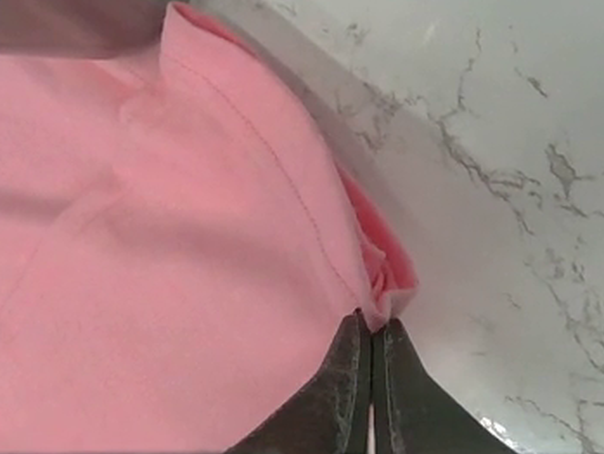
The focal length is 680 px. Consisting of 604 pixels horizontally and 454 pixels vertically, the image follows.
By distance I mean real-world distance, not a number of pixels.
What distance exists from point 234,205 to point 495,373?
92mm

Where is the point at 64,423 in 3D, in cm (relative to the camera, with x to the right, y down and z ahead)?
(-8.6, 7.2, 25.6)

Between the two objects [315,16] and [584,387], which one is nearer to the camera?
[584,387]

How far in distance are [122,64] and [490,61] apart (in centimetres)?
12.4

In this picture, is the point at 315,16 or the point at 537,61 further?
the point at 315,16

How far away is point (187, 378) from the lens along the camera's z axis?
22.4 centimetres

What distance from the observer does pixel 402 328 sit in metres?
0.135

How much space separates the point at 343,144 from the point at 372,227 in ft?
0.086

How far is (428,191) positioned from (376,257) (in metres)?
0.023

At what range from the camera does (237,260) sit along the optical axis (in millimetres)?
209

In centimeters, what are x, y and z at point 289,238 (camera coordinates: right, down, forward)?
(-0.3, 0.3, 19.9)

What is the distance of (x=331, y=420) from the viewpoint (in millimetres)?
89

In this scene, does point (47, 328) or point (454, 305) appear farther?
point (47, 328)

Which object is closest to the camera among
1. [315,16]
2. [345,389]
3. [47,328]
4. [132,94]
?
[345,389]

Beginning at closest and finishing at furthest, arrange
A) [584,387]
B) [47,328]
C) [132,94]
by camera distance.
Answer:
[584,387]
[132,94]
[47,328]

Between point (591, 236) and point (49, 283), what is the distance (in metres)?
0.189

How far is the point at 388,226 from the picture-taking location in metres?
0.186

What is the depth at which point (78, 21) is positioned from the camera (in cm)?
20.5

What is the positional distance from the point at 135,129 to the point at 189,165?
2.6 centimetres

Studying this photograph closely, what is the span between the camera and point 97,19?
20.9 centimetres

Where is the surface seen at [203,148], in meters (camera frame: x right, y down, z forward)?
(-0.030, -0.024, 0.215)

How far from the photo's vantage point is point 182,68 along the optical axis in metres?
0.216

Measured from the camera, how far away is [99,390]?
24.5 cm
